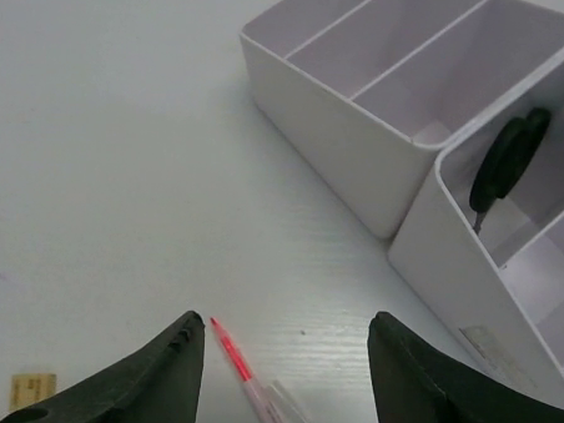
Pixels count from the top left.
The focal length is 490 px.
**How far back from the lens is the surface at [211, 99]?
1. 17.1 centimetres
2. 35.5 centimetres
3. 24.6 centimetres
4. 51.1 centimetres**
2.

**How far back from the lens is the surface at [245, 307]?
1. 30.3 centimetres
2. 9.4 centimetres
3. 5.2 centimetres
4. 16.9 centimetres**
1.

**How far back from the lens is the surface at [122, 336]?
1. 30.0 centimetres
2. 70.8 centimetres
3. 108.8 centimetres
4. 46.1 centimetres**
1.

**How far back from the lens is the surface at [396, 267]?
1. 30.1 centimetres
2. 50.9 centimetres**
1.

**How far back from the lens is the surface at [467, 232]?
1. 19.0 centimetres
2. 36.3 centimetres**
1.

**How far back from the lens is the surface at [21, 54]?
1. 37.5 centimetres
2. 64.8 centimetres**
1.

